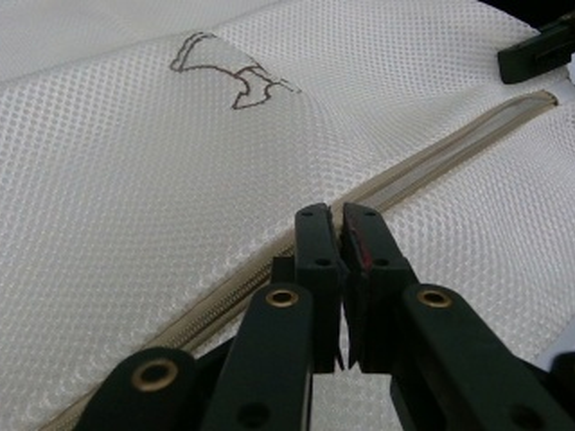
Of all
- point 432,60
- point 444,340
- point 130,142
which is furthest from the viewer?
point 432,60

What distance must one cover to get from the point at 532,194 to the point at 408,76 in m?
0.124

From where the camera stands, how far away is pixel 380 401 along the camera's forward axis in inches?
4.12

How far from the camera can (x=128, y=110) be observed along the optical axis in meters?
0.215

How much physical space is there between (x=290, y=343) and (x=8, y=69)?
0.942 feet

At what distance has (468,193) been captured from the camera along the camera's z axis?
6.86 inches

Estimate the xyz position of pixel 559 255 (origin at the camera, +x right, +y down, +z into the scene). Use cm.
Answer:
(12.6, 1.9, 17.7)

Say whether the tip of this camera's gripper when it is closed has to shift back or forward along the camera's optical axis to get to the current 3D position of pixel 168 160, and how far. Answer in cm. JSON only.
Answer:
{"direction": "forward", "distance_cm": 8.9}

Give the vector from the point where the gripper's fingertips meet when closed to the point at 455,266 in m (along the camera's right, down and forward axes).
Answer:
(0.057, 0.013, 0.045)

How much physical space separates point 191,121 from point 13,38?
164 millimetres

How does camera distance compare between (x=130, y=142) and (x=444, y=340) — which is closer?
(x=444, y=340)

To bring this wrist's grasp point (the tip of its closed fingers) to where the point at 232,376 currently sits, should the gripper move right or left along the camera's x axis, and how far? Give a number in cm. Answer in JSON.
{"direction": "left", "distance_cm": 2.0}

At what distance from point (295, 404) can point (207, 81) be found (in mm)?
213

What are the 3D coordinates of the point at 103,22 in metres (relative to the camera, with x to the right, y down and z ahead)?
(-0.143, -0.150, 0.305)

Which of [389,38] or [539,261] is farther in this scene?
[389,38]

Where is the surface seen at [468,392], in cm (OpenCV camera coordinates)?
(2.4, 2.3, 5.0)

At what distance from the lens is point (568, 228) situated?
0.186 m

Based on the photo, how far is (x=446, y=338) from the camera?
6.0 centimetres

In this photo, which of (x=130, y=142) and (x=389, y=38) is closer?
(x=130, y=142)

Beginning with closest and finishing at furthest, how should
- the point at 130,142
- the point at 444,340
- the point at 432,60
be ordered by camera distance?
the point at 444,340 < the point at 130,142 < the point at 432,60

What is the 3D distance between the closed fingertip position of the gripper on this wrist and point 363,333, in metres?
0.039

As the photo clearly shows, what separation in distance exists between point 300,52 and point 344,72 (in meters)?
0.035

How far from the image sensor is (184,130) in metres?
0.214

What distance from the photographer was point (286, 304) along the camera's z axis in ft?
0.232

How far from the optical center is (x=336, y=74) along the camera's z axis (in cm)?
27.3

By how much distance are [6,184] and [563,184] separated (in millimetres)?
276

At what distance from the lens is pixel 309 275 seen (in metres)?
0.079
